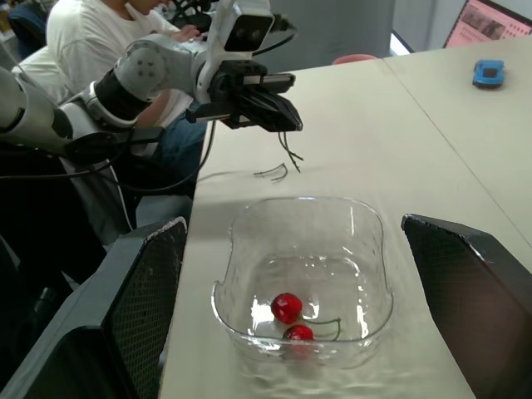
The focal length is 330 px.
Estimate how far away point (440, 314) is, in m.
0.081
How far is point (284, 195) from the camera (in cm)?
46.5
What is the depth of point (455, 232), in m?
0.076
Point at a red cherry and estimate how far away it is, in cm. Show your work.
Location: (287, 307)
Endpoints: (273, 301), (299, 314)
Span in the image = √((299 - 273)² + (314 - 301)²) = 29 px
True span ≈ 2.9 cm
Depth = focal length · true span / span in the image = 330 · 2.9 / 29 = 33.0 cm
